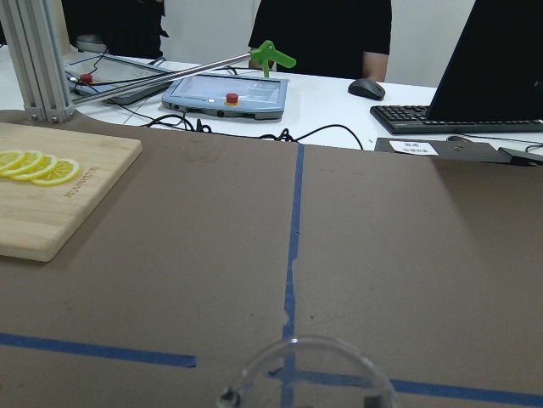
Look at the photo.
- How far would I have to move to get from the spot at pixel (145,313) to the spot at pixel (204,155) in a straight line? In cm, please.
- 28.8 cm
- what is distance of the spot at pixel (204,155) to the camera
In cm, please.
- 57.9 cm
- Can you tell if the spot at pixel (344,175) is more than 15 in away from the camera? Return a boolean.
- true
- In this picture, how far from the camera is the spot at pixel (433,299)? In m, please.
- 0.384 m
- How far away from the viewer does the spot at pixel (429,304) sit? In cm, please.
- 37.9 cm
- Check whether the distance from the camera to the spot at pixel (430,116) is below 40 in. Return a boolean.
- true
